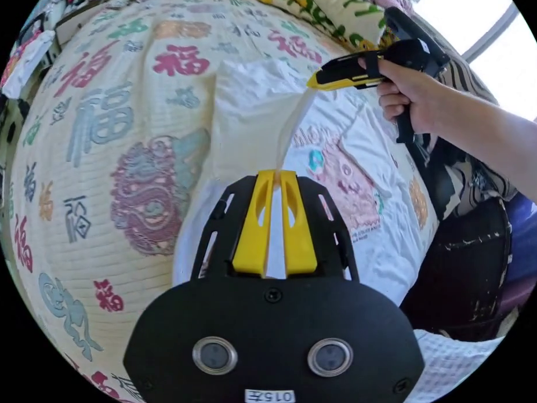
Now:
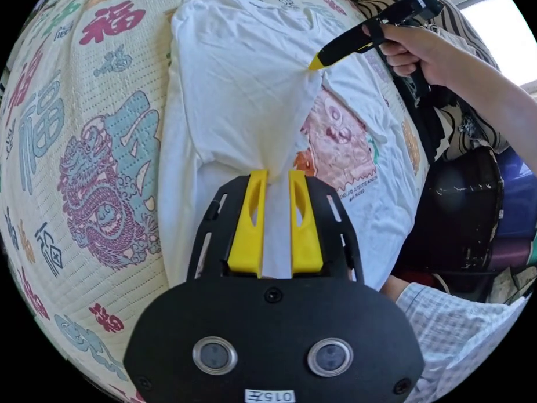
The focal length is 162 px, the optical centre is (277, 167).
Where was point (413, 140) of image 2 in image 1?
[421, 196]
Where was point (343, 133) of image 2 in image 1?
[352, 186]
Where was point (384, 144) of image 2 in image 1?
[389, 198]
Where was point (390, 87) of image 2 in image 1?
[401, 149]
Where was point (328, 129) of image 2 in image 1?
[340, 182]
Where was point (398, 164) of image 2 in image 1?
[402, 217]
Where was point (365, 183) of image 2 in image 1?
[368, 230]
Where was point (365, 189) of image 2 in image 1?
[368, 235]
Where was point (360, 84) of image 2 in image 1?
[371, 147]
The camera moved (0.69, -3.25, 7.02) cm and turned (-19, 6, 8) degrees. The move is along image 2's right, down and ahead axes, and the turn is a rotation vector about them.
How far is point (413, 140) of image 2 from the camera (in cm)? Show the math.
Match in image 1: (421, 196)
Lens distortion: too large to triangulate
Estimated depth ≈ 50.4 cm
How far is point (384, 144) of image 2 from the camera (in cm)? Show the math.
Match in image 1: (389, 198)
Lens distortion: too large to triangulate
Estimated depth ≈ 35.8 cm
